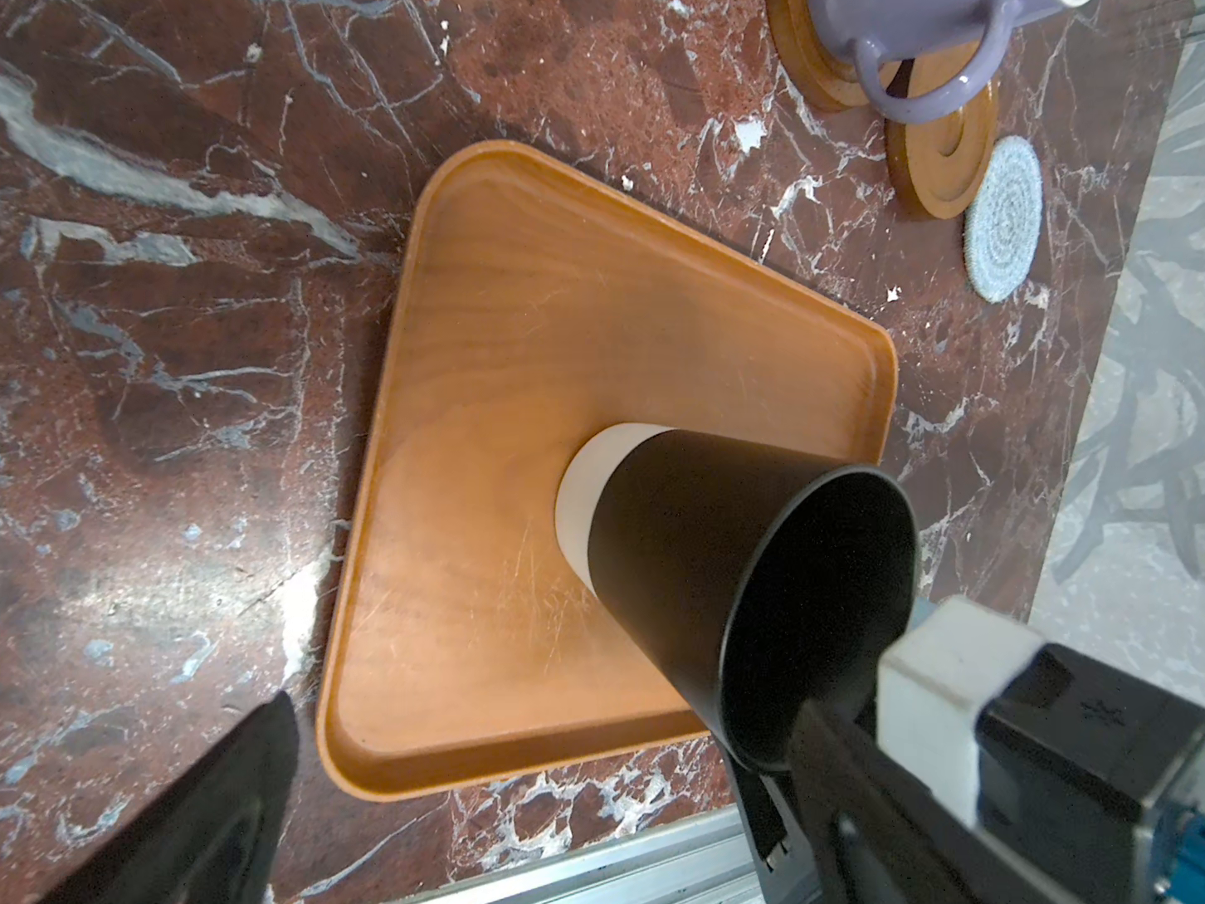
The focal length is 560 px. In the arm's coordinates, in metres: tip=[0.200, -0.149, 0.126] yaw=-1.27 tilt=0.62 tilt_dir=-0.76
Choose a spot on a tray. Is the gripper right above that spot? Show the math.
Tray: pixel (575, 319)
Spot straight below the gripper: (364, 533)
Offset right in the image ≈ 0.090 m
Offset up in the image ≈ 0.063 m
Image right, in the arm's axes = (cos(yaw), sin(yaw)) = (cos(-1.27), sin(-1.27)) = (0.296, -0.955)
Image up, in the arm's axes = (-sin(yaw), cos(yaw)) = (0.955, 0.296)
Move = offset right × image right + offset up × image up = 0.090 × (0.296, -0.955) + 0.063 × (0.955, 0.296) = (0.087, -0.067) m
Target = tip + move = (0.200, -0.149) + (0.087, -0.067) = (0.287, -0.216) m
Length of the move = √(0.087² + (-0.067)²) = 0.110 m
Lined up (within 0.02 m)? 0.110 ≥ 0.02, so no
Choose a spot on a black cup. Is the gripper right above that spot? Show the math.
Black cup: pixel (741, 547)
Spot straight below the gripper: (364, 533)
Offset right in the image ≈ 0.083 m
Offset up in the image ≈ 0.005 m (measured in the arm's xy plane; from this camera angle, the point appears below the landing spot)
Image right, in the arm's axes = (cos(yaw), sin(yaw)) = (cos(-1.27), sin(-1.27)) = (0.296, -0.955)
Image up, in the arm's axes = (-sin(yaw), cos(yaw)) = (0.955, 0.296)
Move = offset right × image right + offset up × image up = 0.083 × (0.296, -0.955) + 0.005 × (0.955, 0.296) = (0.029, -0.078) m
Target = tip + move = (0.200, -0.149) + (0.029, -0.078) = (0.229, -0.227) m
Length of the move = √(0.029² + (-0.078)²) = 0.083 m
Lined up (within 0.02 m)? 0.083 ≥ 0.02, so no
